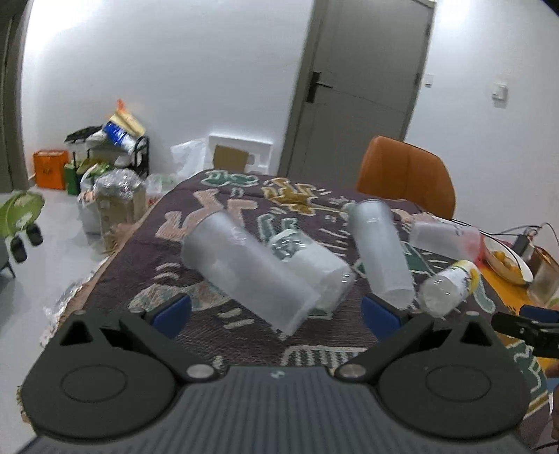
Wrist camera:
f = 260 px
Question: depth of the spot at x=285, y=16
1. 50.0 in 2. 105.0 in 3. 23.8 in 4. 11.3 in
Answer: 1. 50.0 in

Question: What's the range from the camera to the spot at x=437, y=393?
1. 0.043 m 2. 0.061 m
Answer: 1. 0.043 m

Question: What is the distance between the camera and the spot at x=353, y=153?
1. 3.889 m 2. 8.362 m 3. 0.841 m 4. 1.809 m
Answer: 4. 1.809 m

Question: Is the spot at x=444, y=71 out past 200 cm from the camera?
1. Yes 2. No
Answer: 2. No

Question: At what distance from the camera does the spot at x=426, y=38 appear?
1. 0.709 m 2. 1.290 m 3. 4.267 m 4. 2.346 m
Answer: 2. 1.290 m

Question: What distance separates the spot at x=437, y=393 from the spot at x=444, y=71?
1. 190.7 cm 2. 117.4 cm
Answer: 1. 190.7 cm

